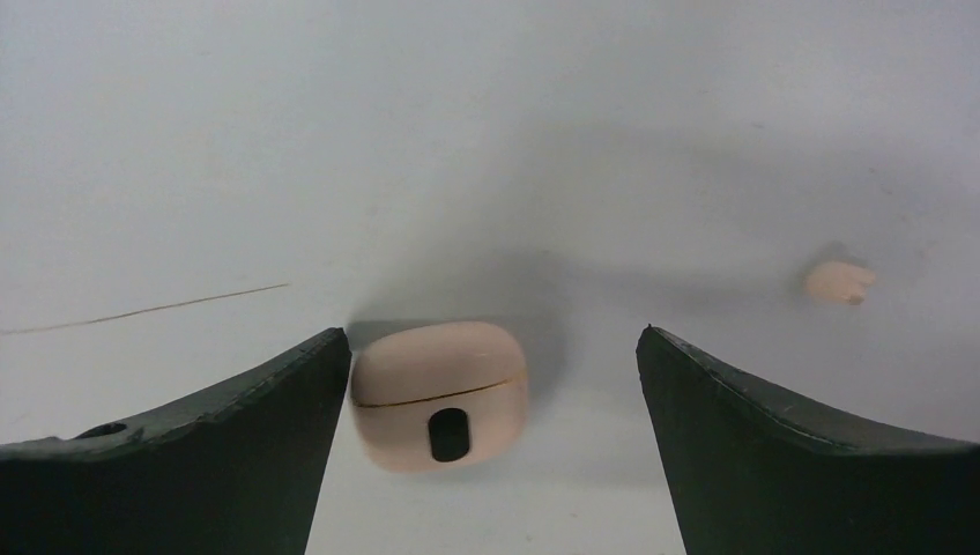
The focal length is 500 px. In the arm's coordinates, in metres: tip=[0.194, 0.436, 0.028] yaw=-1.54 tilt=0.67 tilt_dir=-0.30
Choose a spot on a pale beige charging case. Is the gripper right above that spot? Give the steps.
Pale beige charging case: at (440, 375)
Spot straight below the gripper: (492, 336)
Offset right in the picture ≈ -0.017 m
Offset up in the picture ≈ -0.006 m
Picture right, in the arm's axes = (cos(yaw), sin(yaw)) = (cos(-1.54), sin(-1.54)) = (0.031, -1.000)
Picture up, in the arm's axes = (-sin(yaw), cos(yaw)) = (1.000, 0.031)
Move = offset right × picture right + offset up × picture up = -0.017 × (0.031, -1.000) + (-0.006) × (1.000, 0.031) = (-0.007, 0.017) m
New position = tip + move = (0.194, 0.436) + (-0.007, 0.017) = (0.187, 0.453) m
Length of the move = √((-0.007)² + 0.017²) = 0.018 m
Lined up (within 0.02 m)? 0.018 < 0.02, so yes
